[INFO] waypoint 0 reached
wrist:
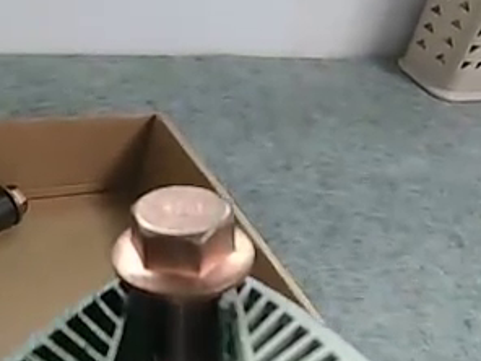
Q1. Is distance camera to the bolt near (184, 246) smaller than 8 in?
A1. Yes

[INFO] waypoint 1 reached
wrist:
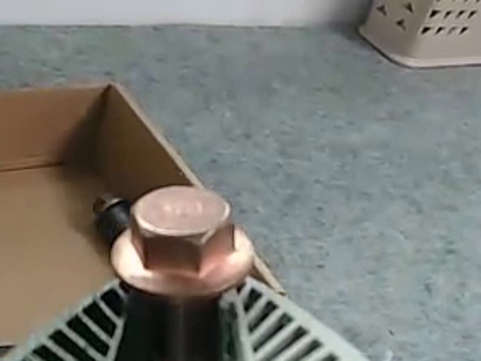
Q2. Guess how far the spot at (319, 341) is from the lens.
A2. 4.0 in

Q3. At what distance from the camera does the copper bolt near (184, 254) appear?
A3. 4.2 in

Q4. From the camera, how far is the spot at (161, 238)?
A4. 4.2 in

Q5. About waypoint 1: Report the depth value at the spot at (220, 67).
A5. 21.1 in

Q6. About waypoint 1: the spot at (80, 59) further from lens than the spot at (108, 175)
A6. Yes

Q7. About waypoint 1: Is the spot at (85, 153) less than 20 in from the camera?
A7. Yes

